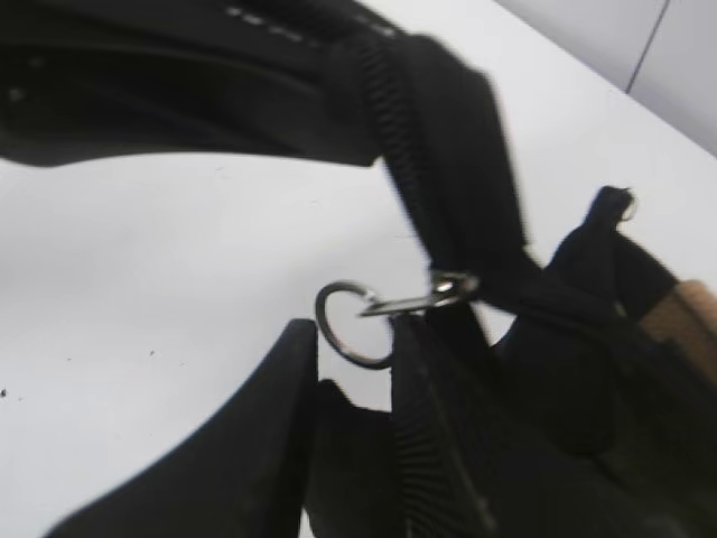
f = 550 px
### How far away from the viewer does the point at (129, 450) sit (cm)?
The depth is 31.1 cm.

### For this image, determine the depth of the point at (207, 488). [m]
It's about 0.063 m away.

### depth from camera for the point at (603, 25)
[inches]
Roughly 17.4 in.

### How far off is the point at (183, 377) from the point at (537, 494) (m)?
The distance is about 0.300 m.

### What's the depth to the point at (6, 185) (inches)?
Close to 16.3 in.

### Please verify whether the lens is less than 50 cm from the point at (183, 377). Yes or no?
yes

